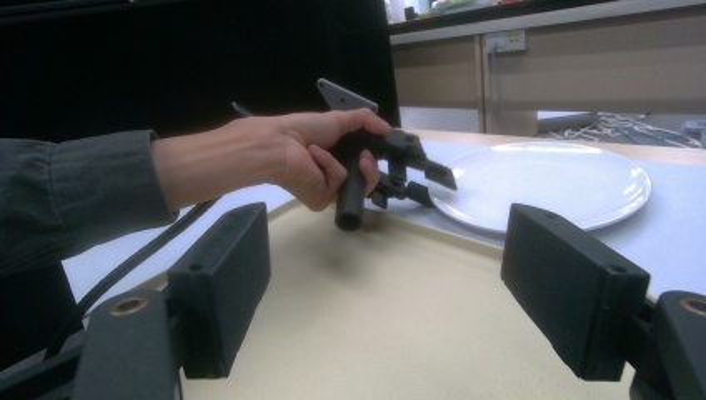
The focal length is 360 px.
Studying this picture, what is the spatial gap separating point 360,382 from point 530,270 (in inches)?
6.26

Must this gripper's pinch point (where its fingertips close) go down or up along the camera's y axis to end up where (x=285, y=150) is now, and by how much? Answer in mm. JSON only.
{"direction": "up", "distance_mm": 45}

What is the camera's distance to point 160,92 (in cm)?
85.5

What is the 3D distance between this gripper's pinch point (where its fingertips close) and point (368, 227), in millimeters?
264

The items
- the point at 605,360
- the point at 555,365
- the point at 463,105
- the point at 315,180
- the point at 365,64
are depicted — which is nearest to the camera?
the point at 605,360

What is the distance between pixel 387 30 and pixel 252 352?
1310mm

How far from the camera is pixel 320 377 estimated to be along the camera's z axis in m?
0.228

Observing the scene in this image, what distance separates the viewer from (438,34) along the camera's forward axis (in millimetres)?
1567

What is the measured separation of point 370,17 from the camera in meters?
1.255

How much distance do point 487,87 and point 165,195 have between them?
5.223 feet

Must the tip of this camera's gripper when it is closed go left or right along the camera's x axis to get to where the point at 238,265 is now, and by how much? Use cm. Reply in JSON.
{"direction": "left", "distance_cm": 3.5}

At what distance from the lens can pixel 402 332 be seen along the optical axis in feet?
0.809

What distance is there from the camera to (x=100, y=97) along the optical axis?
2.562ft

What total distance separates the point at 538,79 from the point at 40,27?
1.533 metres

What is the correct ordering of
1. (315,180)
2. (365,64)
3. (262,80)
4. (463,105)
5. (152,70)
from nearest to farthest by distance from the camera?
(315,180) → (152,70) → (262,80) → (365,64) → (463,105)

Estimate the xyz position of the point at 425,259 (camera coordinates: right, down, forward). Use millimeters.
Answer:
(63, 51, 311)

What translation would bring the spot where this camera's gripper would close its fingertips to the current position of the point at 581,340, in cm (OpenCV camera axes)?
(4.1, 2.4, -3.5)

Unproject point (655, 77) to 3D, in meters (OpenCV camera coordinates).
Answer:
(0.974, -0.394, 1.157)

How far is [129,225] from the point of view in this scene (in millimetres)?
259

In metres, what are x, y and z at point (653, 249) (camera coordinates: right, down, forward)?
(0.224, 0.037, 0.268)

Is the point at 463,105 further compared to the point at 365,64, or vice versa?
the point at 463,105

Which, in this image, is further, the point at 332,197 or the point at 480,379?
the point at 332,197

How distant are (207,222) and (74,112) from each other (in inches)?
21.10

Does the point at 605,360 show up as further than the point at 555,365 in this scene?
No

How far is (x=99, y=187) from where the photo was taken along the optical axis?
24.3 cm

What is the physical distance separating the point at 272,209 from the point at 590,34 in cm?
132.1

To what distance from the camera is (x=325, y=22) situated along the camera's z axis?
1.146 meters
